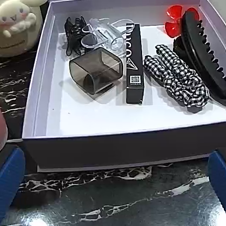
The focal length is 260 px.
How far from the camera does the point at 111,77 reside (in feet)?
0.949

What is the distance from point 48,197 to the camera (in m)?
0.231

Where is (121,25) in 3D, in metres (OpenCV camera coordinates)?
(0.013, -0.129, 0.372)

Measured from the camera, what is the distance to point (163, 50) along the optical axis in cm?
30.4

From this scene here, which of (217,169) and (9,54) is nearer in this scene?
(217,169)

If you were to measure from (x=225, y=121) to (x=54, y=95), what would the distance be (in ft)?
0.624

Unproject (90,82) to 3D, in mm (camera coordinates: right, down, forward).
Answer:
(-24, -32, 283)

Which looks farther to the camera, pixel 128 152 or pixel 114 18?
pixel 114 18

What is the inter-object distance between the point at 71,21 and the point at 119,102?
6.10 inches

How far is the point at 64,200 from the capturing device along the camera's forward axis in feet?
0.752

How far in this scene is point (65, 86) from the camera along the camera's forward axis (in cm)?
31.0

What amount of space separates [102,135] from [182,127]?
6.3 centimetres

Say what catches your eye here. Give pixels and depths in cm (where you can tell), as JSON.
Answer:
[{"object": "smoky square clip", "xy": [96, 72], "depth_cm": 27.5}, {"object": "open lilac gift box", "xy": [140, 142], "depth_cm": 21.6}, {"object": "red clip", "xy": [176, 14]}, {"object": "slim black box", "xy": [135, 64], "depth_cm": 29.0}, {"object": "checked scrunchie", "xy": [175, 78], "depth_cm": 28.1}, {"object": "long black toothed hair clip", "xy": [205, 61], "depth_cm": 27.6}]

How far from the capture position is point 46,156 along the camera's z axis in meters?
0.227

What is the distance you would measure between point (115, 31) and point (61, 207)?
0.223 metres

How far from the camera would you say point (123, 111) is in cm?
28.5

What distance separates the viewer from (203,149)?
0.238 metres

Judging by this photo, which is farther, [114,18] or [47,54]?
[114,18]
